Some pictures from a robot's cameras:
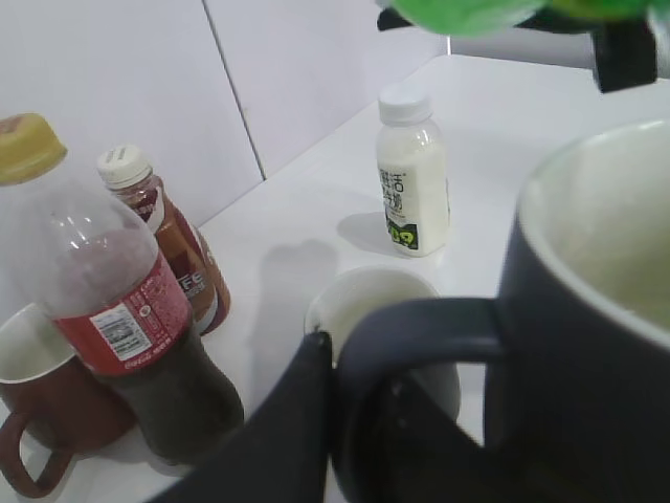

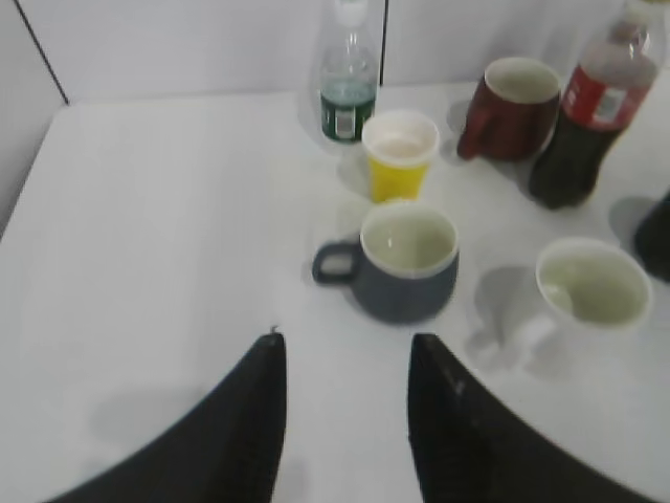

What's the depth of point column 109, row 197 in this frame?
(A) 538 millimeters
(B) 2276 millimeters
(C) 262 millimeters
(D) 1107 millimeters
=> A
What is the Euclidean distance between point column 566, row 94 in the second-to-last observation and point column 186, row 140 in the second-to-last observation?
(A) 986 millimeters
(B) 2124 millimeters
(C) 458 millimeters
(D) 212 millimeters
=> C
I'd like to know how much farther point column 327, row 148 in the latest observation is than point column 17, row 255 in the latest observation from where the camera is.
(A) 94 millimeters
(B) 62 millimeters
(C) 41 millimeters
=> A
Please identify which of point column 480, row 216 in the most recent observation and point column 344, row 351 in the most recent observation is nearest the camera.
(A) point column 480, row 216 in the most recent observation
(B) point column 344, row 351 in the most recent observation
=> B
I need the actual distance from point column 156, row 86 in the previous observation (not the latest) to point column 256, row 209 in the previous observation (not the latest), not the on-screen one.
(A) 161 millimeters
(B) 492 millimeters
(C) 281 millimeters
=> A
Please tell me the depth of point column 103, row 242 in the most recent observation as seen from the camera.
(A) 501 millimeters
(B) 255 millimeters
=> A
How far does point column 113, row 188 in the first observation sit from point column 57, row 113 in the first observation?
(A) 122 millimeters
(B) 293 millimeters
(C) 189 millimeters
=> A
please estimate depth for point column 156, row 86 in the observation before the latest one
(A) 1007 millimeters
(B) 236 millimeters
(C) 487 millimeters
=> C
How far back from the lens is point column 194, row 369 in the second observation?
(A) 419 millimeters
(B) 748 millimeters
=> A
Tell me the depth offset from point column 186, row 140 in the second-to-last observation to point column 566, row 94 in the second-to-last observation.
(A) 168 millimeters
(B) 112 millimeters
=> B
